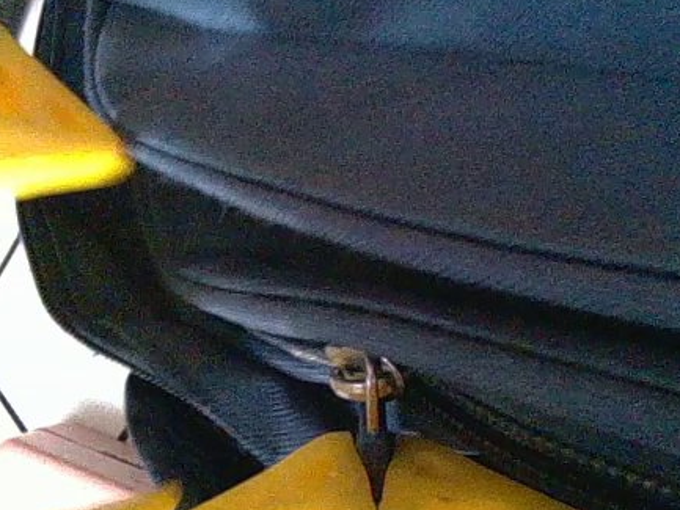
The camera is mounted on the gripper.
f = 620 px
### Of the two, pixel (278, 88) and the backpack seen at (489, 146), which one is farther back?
Pixel (278, 88).

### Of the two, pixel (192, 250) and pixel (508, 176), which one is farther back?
Pixel (192, 250).

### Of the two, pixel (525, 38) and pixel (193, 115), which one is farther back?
Pixel (193, 115).

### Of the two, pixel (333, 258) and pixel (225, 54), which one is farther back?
Pixel (225, 54).

